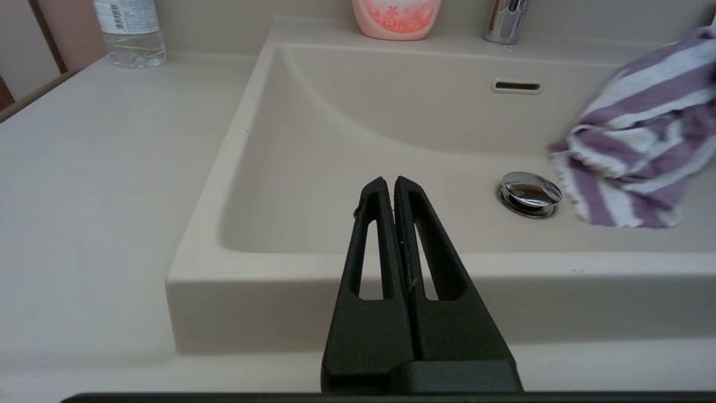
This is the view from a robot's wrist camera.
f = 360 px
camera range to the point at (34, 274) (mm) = 212
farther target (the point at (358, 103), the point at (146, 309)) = point at (358, 103)
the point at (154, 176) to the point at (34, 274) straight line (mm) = 103
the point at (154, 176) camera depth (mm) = 287
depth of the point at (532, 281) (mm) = 151
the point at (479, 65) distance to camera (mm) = 425
